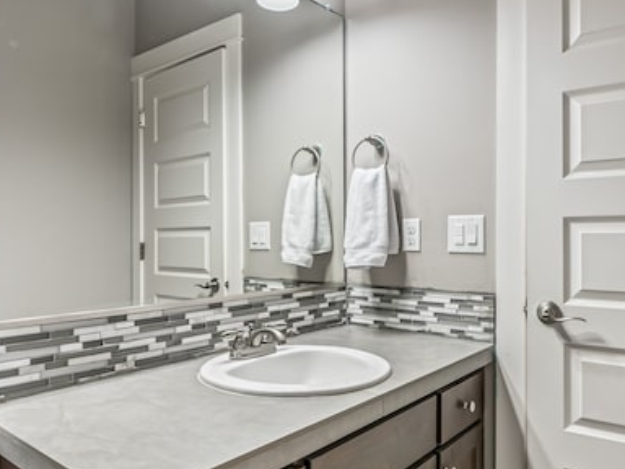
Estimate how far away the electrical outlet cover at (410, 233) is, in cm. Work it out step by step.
Edge pixels: (411, 217), (411, 252)
Physical size ≈ 12.1 cm
Apparent size = 252 - 217 = 35 px
Focal length ≈ 540 px
Depth = focal length * physical size / apparent size = 540 * 12.1 / 35 = 186.7 cm
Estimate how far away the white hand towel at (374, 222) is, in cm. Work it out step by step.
Edge pixels: (370, 167), (369, 268)
Physical size ≈ 34.5 cm
Apparent size = sqrt((370 - 369)^2 + (268 - 167)^2) = 101 px
Depth = focal length * physical size / apparent size = 540 * 34.5 / 101 = 184.5 cm
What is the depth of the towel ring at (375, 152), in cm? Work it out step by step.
Edge pixels: (350, 154), (390, 154)
Physical size ≈ 14.1 cm
Apparent size = 390 - 350 = 40 px
Depth = focal length * physical size / apparent size = 540 * 14.1 / 40 = 190.3 cm
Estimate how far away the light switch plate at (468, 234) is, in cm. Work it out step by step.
Edge pixels: (465, 214), (465, 253)
Physical size ≈ 12.6 cm
Apparent size = 253 - 214 = 39 px
Depth = focal length * physical size / apparent size = 540 * 12.6 / 39 = 174.5 cm
